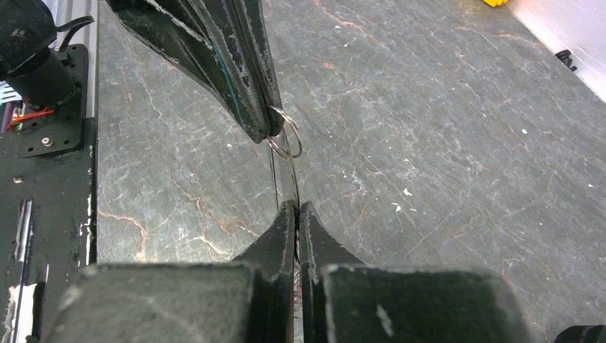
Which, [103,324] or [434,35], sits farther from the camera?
[434,35]

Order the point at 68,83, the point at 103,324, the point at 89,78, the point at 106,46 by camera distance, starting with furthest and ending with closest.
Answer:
the point at 106,46 > the point at 89,78 > the point at 68,83 > the point at 103,324

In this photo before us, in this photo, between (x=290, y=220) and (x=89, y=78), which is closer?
(x=290, y=220)

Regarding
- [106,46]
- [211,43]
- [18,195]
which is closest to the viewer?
[211,43]

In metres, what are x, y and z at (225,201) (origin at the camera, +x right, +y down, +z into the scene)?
(-0.087, 0.033, 0.356)

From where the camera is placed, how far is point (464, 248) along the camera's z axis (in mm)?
336

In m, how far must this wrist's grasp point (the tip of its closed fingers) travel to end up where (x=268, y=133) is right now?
0.047

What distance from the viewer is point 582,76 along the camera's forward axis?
1.578 feet

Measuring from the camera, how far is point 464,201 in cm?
36.4

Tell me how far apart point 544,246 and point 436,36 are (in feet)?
1.177

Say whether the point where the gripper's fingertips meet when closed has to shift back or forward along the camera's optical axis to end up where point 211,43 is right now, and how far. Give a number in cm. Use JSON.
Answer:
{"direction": "back", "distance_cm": 4.7}

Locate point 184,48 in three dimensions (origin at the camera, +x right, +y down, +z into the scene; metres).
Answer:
(-0.047, -0.050, 0.124)

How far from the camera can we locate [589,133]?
42.0 cm

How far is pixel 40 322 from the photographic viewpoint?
28.9 cm

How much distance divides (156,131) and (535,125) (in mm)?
514

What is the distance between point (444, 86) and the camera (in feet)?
1.497

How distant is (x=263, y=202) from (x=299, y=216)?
9.33 inches

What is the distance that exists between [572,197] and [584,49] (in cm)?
28.2

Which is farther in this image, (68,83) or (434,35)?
(434,35)

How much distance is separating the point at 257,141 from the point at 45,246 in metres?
0.336

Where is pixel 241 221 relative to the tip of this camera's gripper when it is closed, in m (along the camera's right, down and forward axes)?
(-0.065, 0.037, 0.195)

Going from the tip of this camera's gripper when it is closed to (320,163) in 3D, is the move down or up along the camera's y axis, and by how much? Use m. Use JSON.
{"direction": "up", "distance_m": 0.027}

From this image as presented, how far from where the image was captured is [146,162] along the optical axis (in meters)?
0.379

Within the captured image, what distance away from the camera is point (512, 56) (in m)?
0.494

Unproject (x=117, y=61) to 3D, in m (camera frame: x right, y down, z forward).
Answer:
(-0.279, -0.169, 0.464)

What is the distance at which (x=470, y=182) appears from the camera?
37.6cm

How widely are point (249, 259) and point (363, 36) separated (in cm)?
50.9
